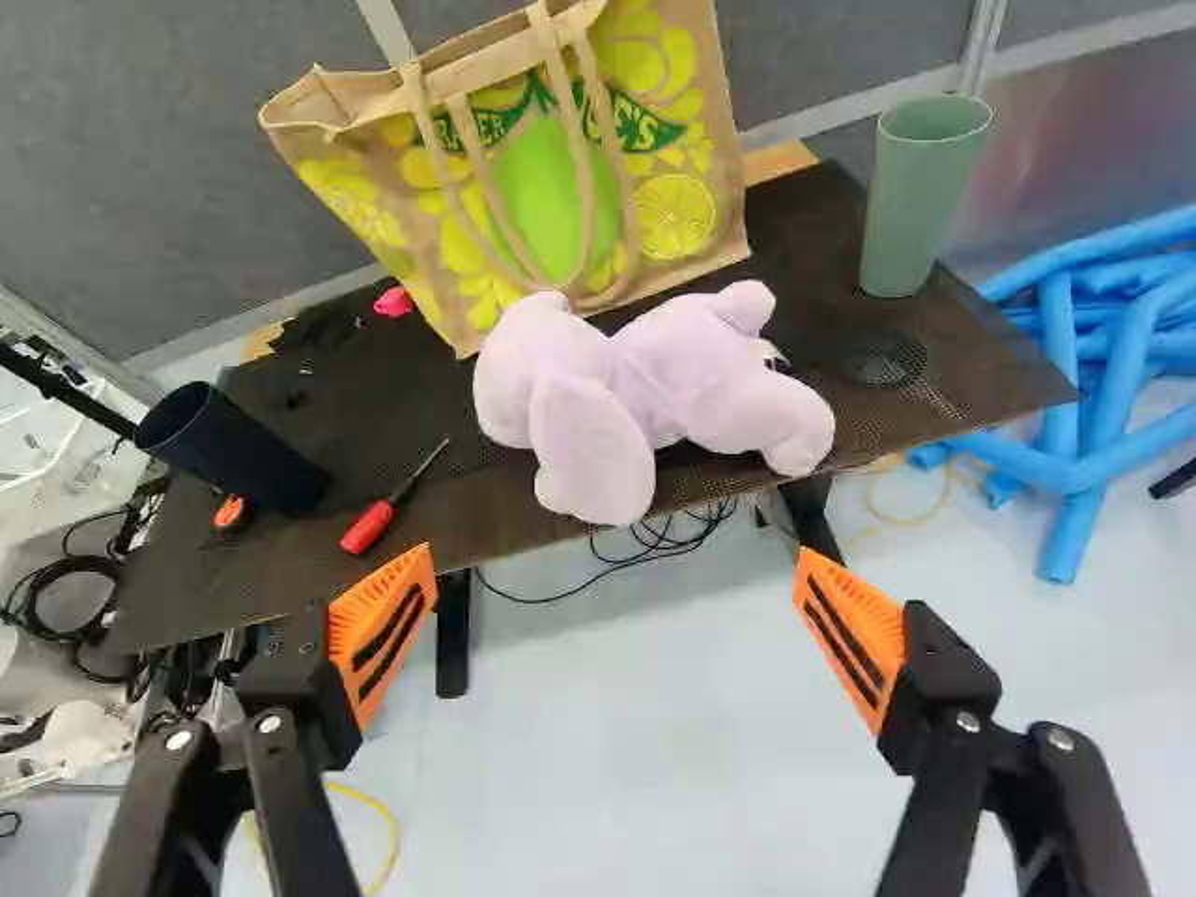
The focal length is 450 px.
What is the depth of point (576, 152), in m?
0.487
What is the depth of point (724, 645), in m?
0.966
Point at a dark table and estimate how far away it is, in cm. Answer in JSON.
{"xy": [888, 421], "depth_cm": 42.3}
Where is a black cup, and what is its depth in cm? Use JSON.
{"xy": [227, 449], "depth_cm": 45.4}
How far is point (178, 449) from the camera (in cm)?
42.1
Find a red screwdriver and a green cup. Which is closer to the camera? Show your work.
Red screwdriver: pixel (376, 524), depth ≈ 49.6 cm
Green cup: pixel (918, 197), depth ≈ 40.3 cm
Depths: 40.3 < 49.6
Closer: green cup
